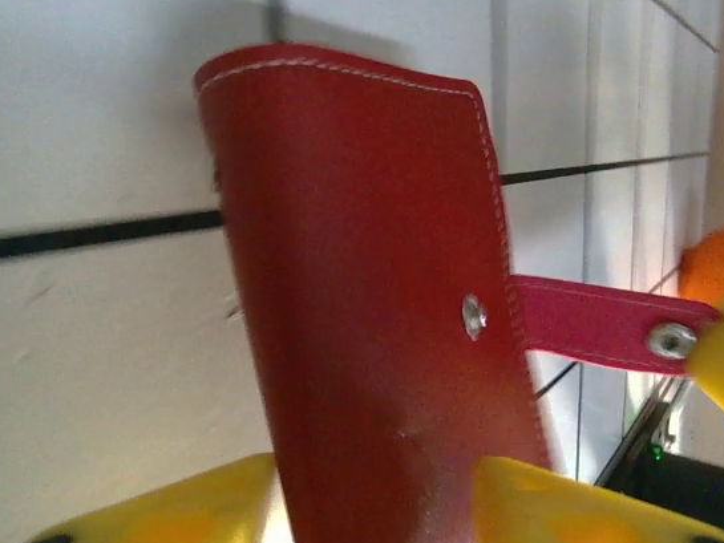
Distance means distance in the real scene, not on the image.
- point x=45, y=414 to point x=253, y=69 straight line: 63 mm.
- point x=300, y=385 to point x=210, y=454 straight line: 38 mm.
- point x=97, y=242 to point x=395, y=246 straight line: 50 mm.
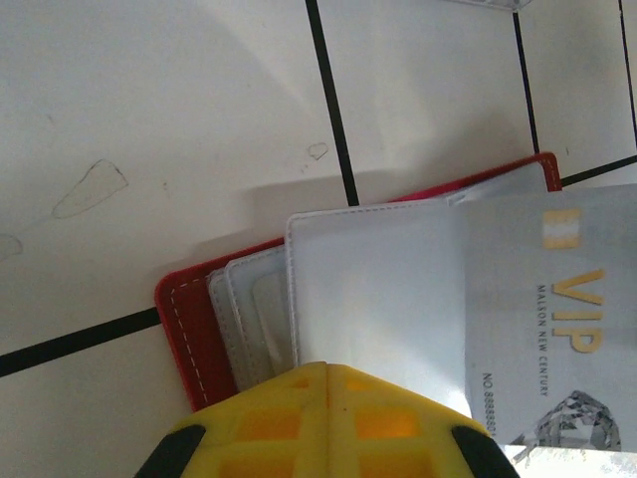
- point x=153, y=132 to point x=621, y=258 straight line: 120 mm.
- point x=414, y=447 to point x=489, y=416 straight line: 80 mm.
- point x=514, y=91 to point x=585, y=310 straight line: 93 mm.
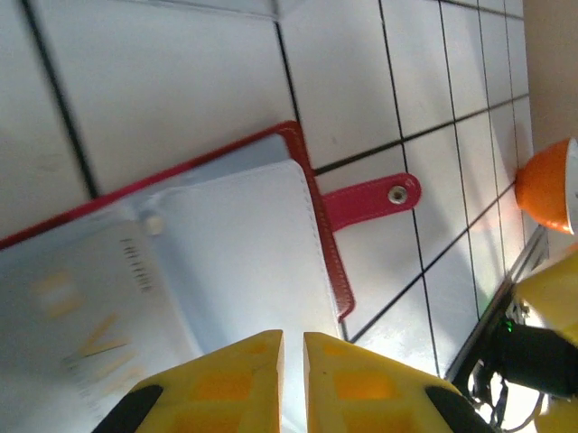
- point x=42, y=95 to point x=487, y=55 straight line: 415 mm.
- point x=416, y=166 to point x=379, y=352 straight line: 133 mm.
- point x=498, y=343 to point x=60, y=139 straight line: 408 mm.
